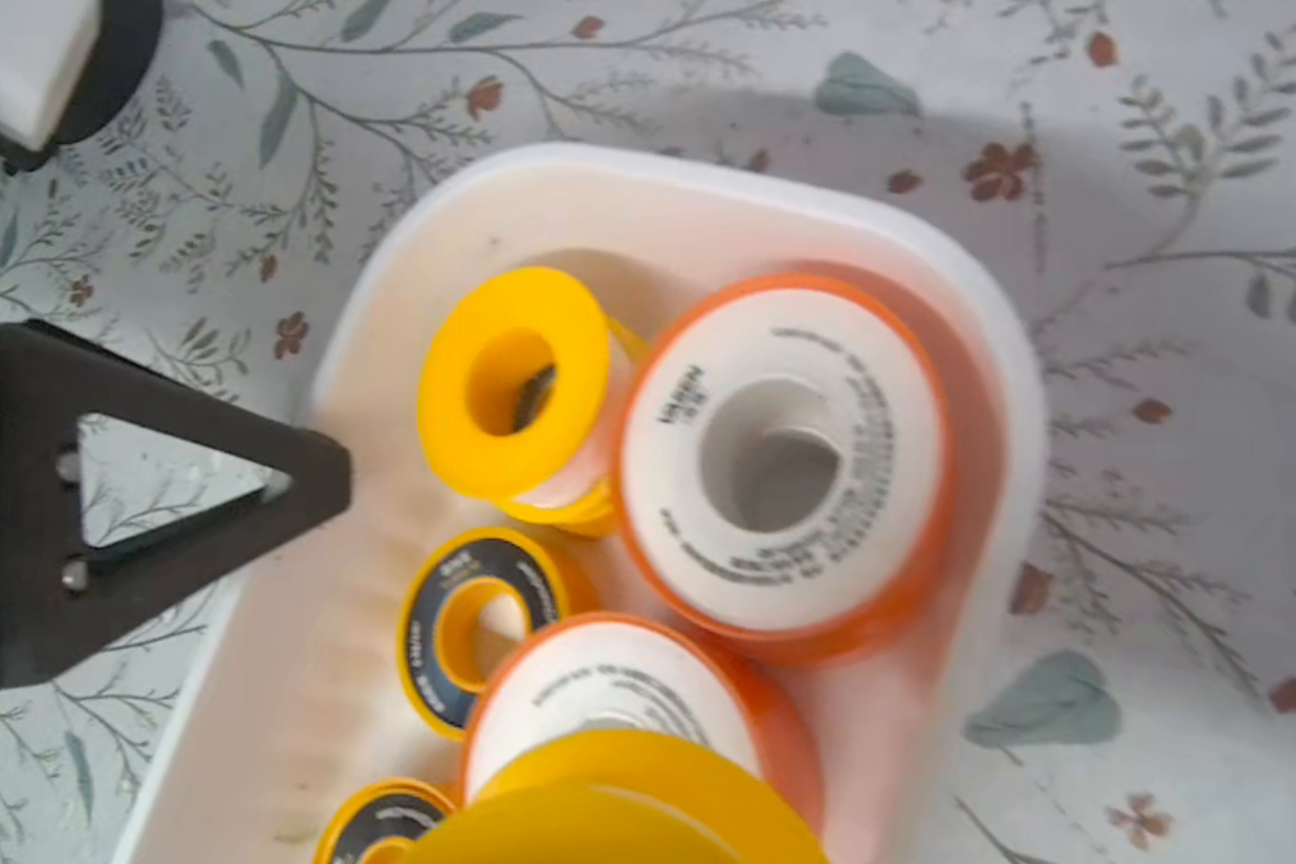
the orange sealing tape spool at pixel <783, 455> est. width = 6.9 cm
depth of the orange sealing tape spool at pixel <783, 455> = 20.2 cm
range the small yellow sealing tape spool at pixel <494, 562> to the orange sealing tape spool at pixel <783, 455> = 8.0 cm
